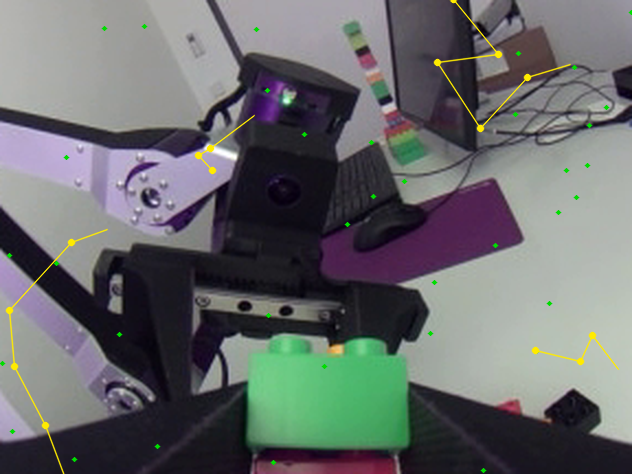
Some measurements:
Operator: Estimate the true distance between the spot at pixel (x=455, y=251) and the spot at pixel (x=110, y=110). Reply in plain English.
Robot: I'd say 172.1cm.
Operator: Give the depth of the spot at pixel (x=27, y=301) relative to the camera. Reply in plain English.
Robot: It's roughly 36.9cm from the lens.
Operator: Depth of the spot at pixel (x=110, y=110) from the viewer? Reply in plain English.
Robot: Depth: 191.0cm.
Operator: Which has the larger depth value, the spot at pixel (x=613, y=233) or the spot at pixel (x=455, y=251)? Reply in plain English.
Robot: That would be the spot at pixel (x=455, y=251).
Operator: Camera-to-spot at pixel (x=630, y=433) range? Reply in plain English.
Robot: Its depth is about 28.8cm.
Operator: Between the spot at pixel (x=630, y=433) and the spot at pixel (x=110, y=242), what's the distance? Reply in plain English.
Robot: ~167.4cm
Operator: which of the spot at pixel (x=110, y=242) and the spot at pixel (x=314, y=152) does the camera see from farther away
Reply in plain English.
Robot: It's the spot at pixel (x=110, y=242).
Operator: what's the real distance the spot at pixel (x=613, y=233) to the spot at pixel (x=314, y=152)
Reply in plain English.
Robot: About 45.5cm.
